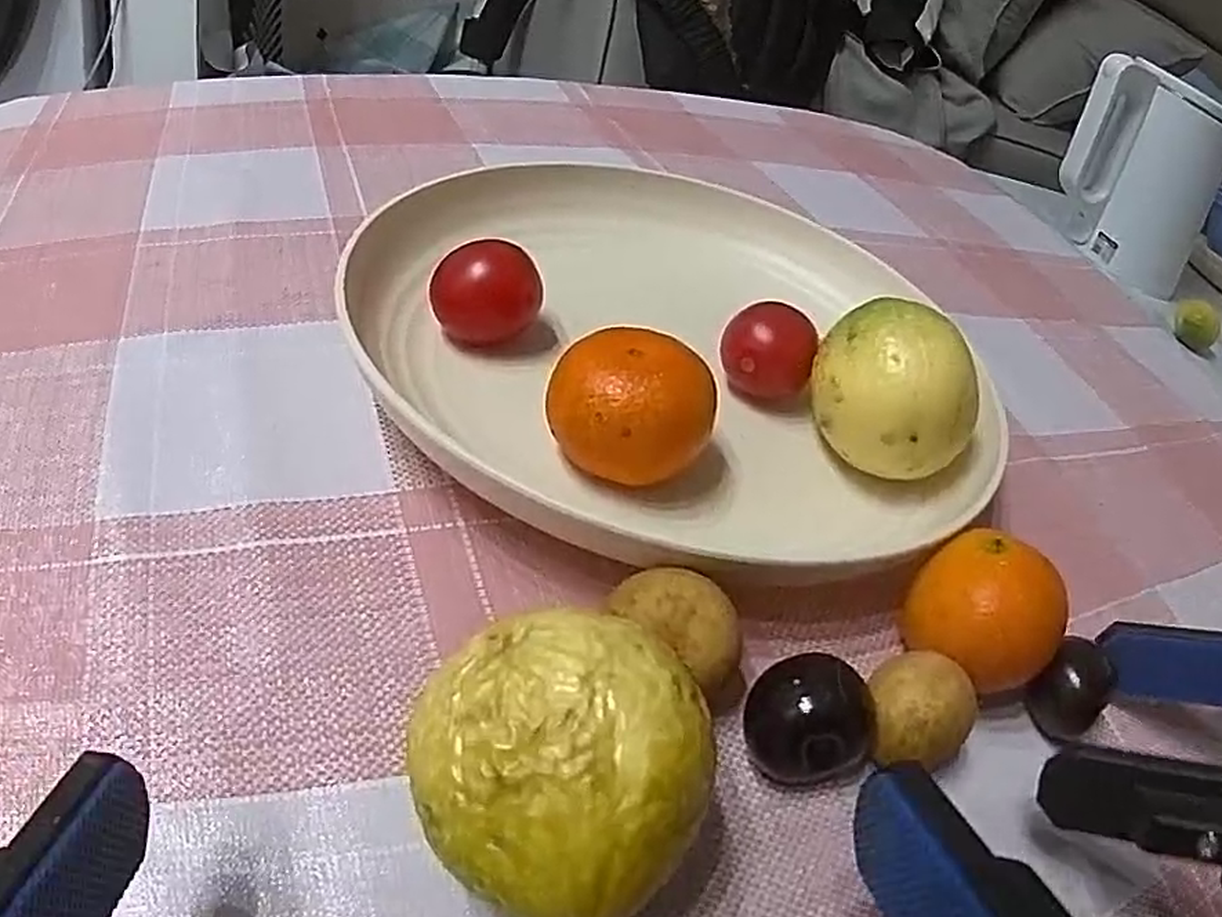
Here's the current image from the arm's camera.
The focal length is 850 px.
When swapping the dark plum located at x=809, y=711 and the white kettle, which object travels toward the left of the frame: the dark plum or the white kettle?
the white kettle
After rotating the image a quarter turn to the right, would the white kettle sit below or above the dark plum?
below
